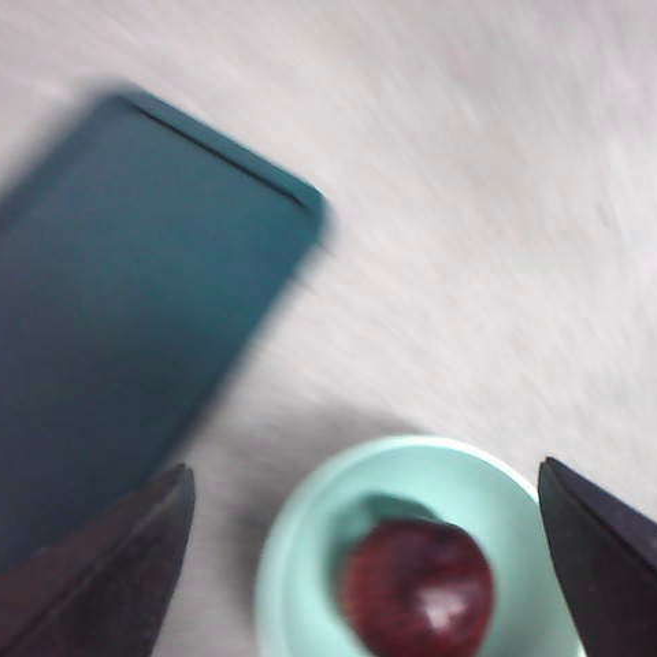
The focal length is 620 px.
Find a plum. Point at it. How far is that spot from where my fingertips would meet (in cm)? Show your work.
Where the fingertips would meet: at (373, 478), depth: about 12.3 cm
Plum: at (416, 590), depth: about 23.1 cm
Forward = object depth - fingertip depth = 23.1 - 12.3 = 10.8 cm
Right of the fingertips: about 1.7 cm
Down from the fingertips: about 6.7 cm
Total distance = sqrt(forward^2 + right^2 + down^2) = sqrt(10.8^2 + 1.7^2 + 6.7^2) = 12.8 cm
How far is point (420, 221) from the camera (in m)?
0.36
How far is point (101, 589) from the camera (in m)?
0.09
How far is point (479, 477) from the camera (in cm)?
26.7
